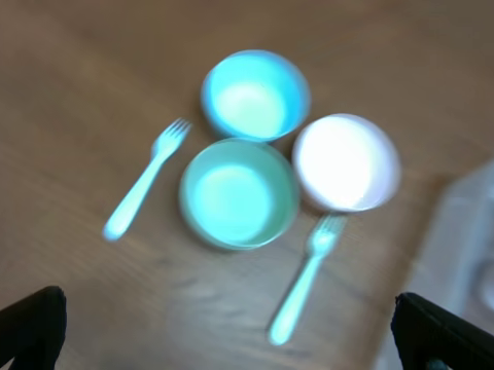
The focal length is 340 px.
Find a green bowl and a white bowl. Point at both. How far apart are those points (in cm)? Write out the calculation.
Green bowl: at (239, 196), depth ~ 39.3 cm
White bowl: at (347, 164), depth ~ 42.8 cm
Offset in the image plane ~ 14.5 cm
Depth offset = 42.8 - 39.3 = 3.5 cm
Straight-line distance = sqrt(offset in the image plane**2 + depth offset**2) = sqrt(14.5**2 + 3.5**2) = 14.9 cm
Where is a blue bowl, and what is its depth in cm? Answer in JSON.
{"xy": [255, 90], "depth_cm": 44.5}
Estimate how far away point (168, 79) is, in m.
0.433
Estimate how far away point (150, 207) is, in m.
0.374
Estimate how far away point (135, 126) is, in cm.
40.3
